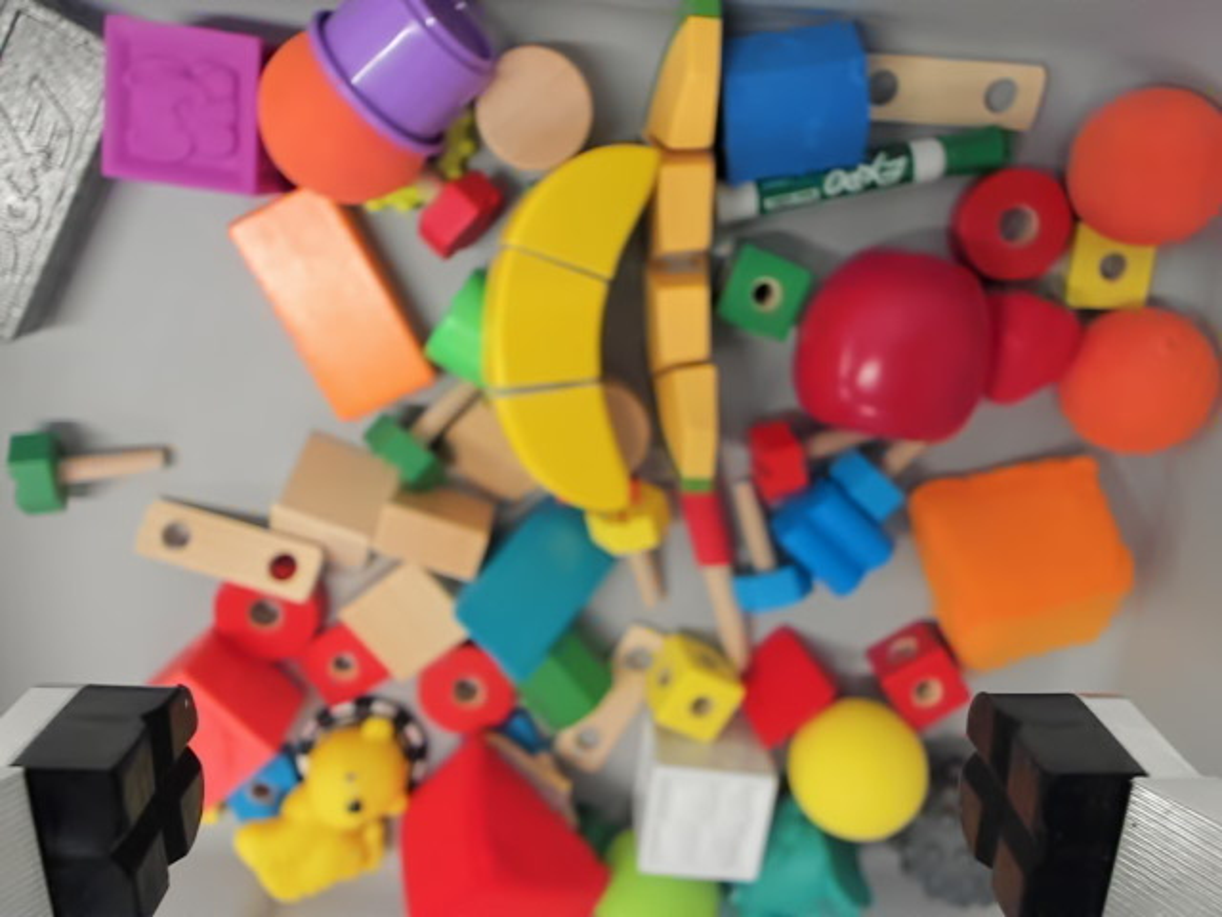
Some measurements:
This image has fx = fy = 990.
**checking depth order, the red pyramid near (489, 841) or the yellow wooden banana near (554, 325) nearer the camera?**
the yellow wooden banana

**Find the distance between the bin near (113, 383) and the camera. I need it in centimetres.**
43.0 centimetres

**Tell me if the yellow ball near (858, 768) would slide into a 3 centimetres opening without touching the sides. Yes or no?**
no

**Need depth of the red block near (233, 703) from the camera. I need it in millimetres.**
419 millimetres

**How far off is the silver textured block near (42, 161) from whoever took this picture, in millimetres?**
381 millimetres

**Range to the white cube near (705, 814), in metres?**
0.424 metres

